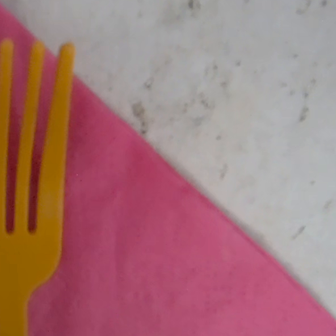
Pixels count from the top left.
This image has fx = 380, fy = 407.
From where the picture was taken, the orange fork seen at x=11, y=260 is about seven centimetres away.
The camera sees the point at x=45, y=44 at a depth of eight centimetres.
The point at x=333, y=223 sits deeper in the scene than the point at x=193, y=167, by two centimetres.
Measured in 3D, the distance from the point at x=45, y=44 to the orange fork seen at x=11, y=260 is four centimetres.
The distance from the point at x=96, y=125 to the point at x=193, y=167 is three centimetres.
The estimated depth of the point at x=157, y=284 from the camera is ten centimetres.
